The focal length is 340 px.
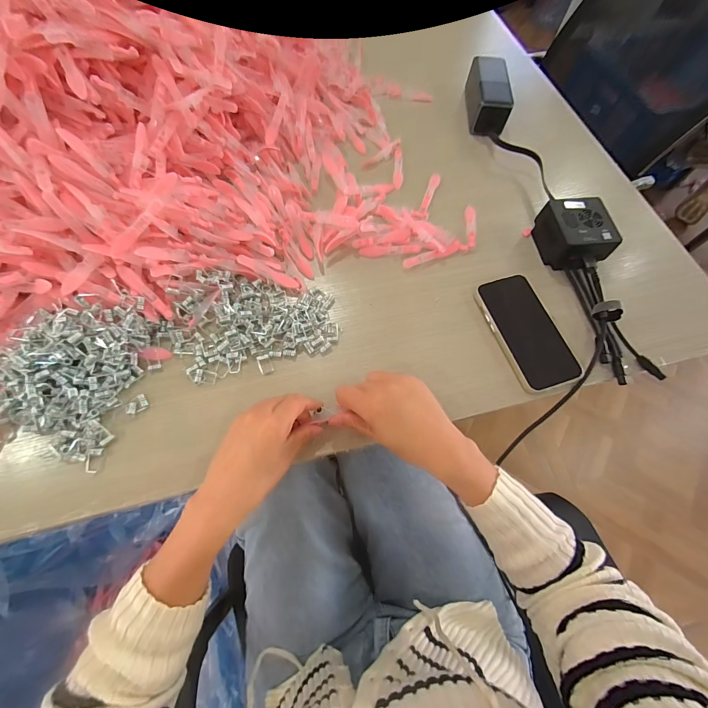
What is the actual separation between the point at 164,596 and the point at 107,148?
17.84 inches

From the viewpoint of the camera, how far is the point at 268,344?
0.379 metres

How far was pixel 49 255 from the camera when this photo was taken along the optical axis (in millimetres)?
370

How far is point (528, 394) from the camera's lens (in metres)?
0.374

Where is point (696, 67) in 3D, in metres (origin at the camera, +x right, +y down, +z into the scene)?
(1.229, -1.028, 1.211)

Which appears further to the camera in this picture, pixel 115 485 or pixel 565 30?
pixel 565 30

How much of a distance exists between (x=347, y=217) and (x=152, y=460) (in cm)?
35.3

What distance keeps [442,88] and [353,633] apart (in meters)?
0.837

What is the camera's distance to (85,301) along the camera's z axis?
1.174 feet

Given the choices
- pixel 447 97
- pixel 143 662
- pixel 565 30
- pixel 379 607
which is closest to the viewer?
pixel 143 662

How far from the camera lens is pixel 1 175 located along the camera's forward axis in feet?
1.137

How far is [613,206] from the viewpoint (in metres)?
0.538

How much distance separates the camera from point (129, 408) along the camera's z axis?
350mm

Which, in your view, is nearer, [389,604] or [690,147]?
[389,604]

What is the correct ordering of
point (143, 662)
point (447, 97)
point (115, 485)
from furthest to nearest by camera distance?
1. point (447, 97)
2. point (115, 485)
3. point (143, 662)

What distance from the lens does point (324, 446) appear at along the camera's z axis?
348 millimetres

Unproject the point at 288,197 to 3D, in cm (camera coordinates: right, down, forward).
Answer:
(-9.1, -21.6, 46.7)

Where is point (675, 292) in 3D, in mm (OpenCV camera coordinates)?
(455, -88, 478)

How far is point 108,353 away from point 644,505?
1400 mm

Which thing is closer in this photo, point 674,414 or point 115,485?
point 115,485

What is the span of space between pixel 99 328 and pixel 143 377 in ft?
0.210

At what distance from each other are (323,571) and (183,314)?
13.48 inches

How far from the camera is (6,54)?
324 millimetres
